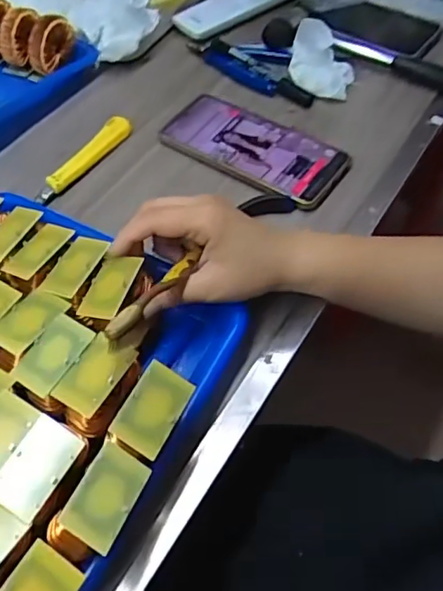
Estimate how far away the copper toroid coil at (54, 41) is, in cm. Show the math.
Edge pixels: (47, 14), (47, 75)
Real size across the view ≈ 6.3 cm
Apparent size = 75 - 14 = 61 px
Focal length ≈ 560 px
Distance from the camera = focal length × real size / apparent size = 560 × 6.3 / 61 = 57.8 cm
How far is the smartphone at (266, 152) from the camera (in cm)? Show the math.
Edge pixels: (176, 114), (333, 187)
Real size across the view ≈ 16.3 cm
Apparent size = √((333 - 176)² + (187 - 114)²) = 173 px
Distance from the camera = focal length × real size / apparent size = 560 × 16.3 / 173 = 52.8 cm
